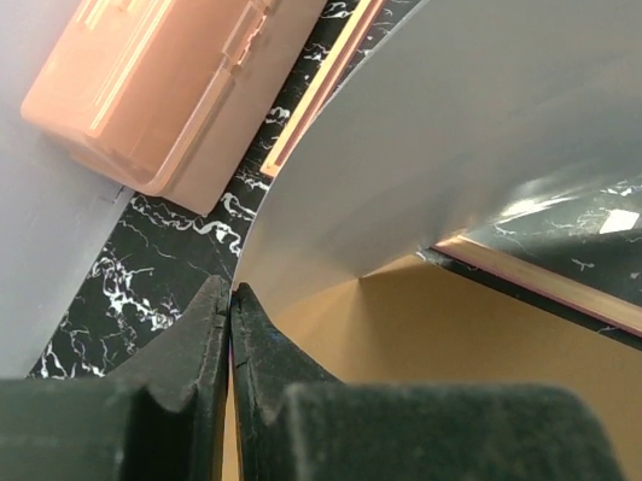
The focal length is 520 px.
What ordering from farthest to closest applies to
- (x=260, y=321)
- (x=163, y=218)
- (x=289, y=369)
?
(x=163, y=218), (x=260, y=321), (x=289, y=369)

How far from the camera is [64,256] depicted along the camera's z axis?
0.725 metres

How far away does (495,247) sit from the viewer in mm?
493

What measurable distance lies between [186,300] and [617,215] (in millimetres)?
450

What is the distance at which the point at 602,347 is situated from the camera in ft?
1.406

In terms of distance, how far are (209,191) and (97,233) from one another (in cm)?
23.0

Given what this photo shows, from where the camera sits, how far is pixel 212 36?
1.846ft

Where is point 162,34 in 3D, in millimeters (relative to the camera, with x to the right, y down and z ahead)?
(-165, -216, 520)

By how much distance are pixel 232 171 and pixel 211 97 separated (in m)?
0.113

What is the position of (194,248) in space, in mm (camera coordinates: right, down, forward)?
(-164, 11, 661)

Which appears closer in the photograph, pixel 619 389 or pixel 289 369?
pixel 289 369

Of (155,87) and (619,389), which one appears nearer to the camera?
(619,389)

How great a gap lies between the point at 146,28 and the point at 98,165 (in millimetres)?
178

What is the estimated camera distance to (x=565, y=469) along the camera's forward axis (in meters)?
0.033

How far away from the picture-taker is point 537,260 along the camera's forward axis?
475 millimetres

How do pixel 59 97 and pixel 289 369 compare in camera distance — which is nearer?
pixel 289 369

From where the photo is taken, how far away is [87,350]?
686 mm

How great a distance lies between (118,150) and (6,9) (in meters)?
0.251

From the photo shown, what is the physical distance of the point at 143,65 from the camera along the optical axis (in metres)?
0.515

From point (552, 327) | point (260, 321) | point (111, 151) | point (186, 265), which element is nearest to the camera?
point (260, 321)

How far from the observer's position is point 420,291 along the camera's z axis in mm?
506

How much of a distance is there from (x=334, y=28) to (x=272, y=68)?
0.350 ft

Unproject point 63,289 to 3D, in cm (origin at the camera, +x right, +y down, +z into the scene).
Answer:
(-38.7, 7.5, 73.8)
